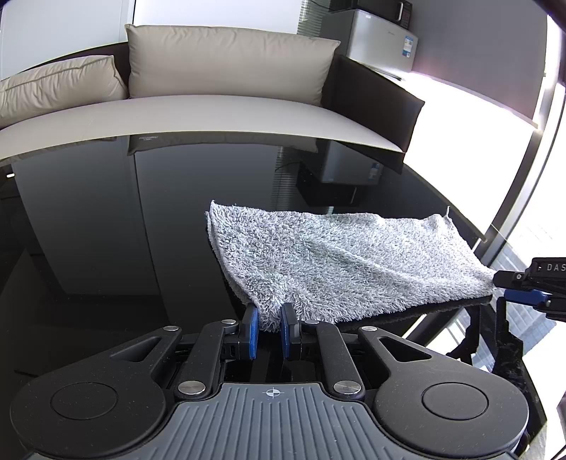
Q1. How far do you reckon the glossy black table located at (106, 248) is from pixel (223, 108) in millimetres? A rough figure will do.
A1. 727

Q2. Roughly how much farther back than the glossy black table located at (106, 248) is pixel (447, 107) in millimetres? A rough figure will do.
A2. 843

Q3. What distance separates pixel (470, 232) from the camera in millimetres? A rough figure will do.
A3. 329

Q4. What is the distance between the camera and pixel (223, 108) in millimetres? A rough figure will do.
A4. 775

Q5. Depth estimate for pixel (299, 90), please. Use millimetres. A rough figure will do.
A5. 1065

